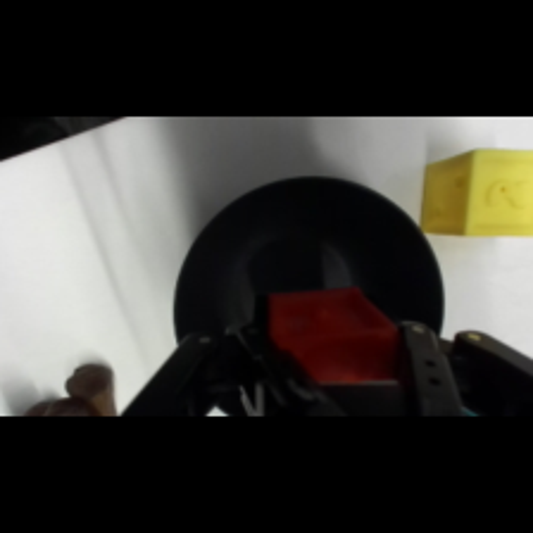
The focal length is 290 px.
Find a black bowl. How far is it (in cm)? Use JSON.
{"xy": [303, 234], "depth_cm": 23.8}
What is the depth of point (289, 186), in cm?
18.4
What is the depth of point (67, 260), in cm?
23.9
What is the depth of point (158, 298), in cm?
24.7
